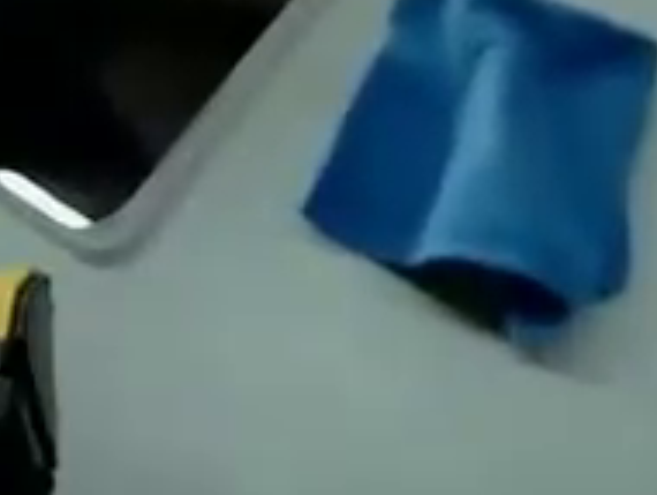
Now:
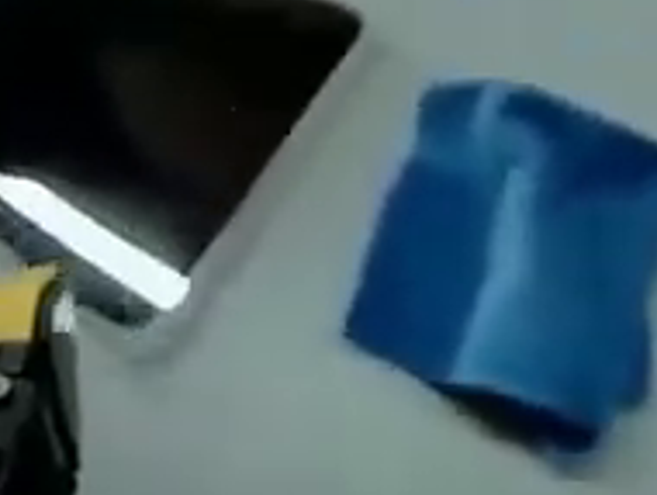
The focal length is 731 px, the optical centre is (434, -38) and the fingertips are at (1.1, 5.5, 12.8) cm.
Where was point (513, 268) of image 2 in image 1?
[483, 145]
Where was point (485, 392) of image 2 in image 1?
[452, 265]
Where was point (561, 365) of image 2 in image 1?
[533, 239]
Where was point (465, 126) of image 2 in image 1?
[436, 19]
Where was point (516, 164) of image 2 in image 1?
[489, 51]
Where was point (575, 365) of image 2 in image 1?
[547, 240]
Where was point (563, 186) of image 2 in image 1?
[536, 74]
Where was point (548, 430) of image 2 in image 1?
[515, 306]
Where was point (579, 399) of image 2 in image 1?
[551, 271]
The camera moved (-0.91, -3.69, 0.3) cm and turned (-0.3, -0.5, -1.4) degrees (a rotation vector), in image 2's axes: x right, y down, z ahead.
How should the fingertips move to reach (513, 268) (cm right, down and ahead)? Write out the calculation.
Same point in image 1: (483, 145)
Lens distortion: too large to triangulate
Estimated depth ~ 18.6 cm
Right of the camera ~ 2.2 cm
Down from the camera ~ 8.3 cm
Offset = (right, down, depth) - fingertips = (2.2, 8.3, 18.6) - (1.1, 5.5, 12.8) = (1.1, 2.8, 5.8) cm
Between the fingers? no
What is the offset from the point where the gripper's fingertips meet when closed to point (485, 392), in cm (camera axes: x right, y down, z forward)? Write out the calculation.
Same point in image 1: (452, 265)
Lens distortion: too large to triangulate
Estimated depth ~ 16.1 cm
Right of the camera ~ 1.3 cm
Down from the camera ~ 10.8 cm
Offset = (right, down, depth) - fingertips = (1.3, 10.8, 16.1) - (1.1, 5.5, 12.8) = (0.2, 5.3, 3.3) cm
Between the fingers? no
